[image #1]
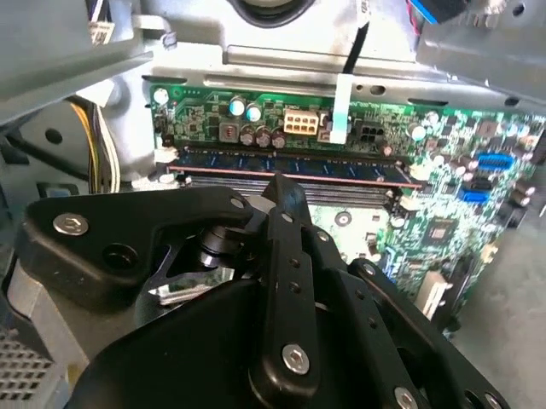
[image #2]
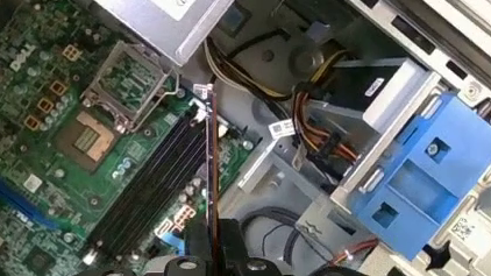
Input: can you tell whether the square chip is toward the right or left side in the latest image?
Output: left
